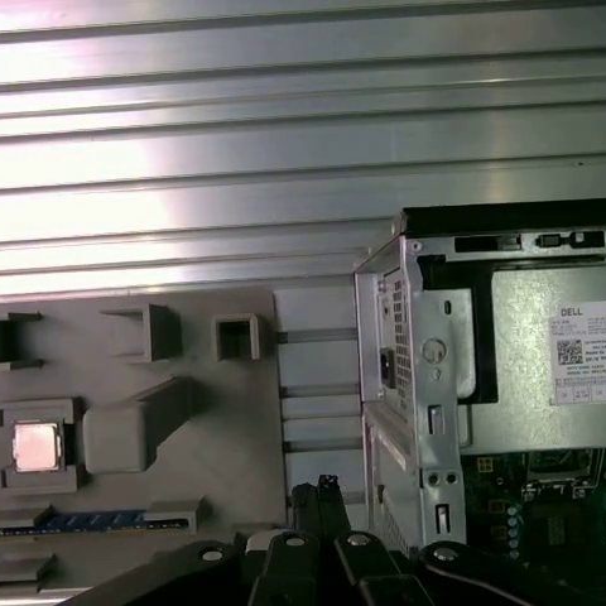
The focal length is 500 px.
Input: Camera distance of the memory stick?
Output: 34.4 cm
Input: What gripper opening do I need for the cpu?
Output: 3.4 cm
